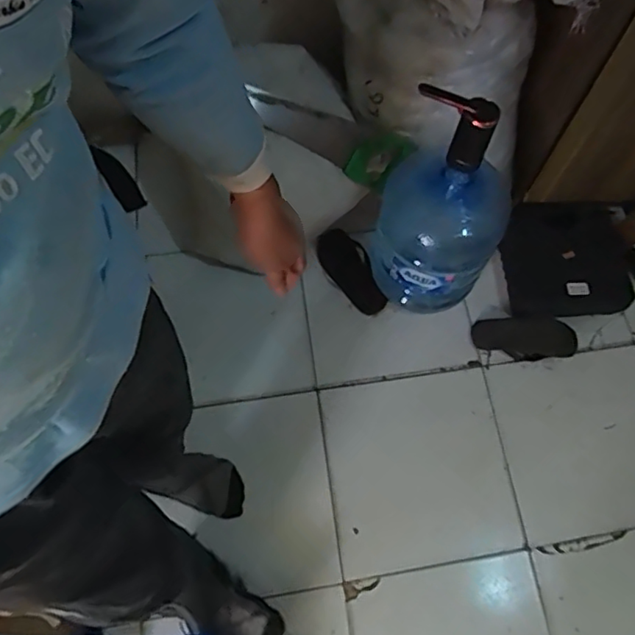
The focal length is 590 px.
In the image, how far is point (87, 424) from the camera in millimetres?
526

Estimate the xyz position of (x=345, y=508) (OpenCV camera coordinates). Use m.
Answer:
(0.062, 0.403, 1.283)

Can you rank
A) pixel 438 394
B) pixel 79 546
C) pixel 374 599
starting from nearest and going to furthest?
1. pixel 79 546
2. pixel 374 599
3. pixel 438 394

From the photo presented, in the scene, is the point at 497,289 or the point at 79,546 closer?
the point at 79,546

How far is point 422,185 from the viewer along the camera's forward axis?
112.7 cm

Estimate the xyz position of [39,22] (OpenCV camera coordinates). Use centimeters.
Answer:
(-10.0, -10.7, 21.0)

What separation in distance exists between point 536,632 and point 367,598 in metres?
0.342

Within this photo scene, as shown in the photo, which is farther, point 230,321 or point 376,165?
point 230,321

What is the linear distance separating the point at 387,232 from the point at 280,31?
521 mm

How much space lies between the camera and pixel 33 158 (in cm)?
26.9

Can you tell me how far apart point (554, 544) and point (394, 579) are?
0.350m

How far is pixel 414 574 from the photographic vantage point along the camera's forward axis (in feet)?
4.079

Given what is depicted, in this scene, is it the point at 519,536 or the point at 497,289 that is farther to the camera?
the point at 497,289

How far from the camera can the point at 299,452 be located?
132.4 cm

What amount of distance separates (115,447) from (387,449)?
2.470 ft

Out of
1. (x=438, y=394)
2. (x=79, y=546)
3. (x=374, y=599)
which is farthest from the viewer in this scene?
(x=438, y=394)

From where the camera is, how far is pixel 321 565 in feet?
4.065

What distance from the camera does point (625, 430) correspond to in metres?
1.357

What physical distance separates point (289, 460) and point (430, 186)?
0.662 m

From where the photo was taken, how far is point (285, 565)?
1230 millimetres

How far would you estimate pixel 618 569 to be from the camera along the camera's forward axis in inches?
48.97

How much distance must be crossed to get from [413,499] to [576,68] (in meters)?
0.952

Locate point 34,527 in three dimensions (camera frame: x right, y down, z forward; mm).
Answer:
(-269, 199, 597)
